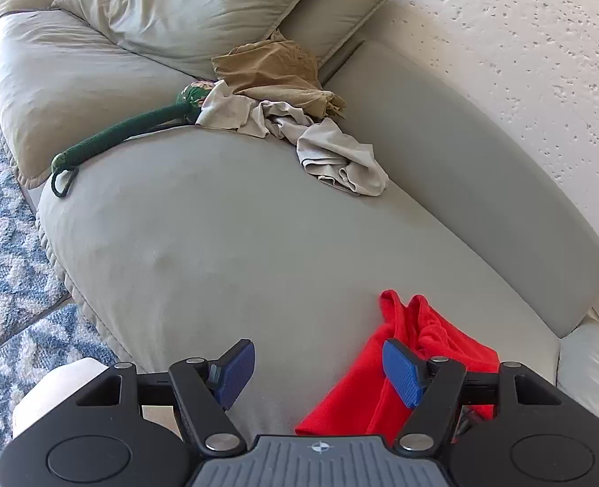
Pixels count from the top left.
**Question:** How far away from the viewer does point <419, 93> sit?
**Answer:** About 68.4 centimetres

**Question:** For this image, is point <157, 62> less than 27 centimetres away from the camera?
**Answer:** No

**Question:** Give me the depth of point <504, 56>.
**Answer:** About 61.8 centimetres

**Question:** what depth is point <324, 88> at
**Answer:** About 76.1 centimetres

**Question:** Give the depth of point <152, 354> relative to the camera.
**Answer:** About 24.0 centimetres

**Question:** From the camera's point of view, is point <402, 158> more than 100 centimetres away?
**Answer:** No

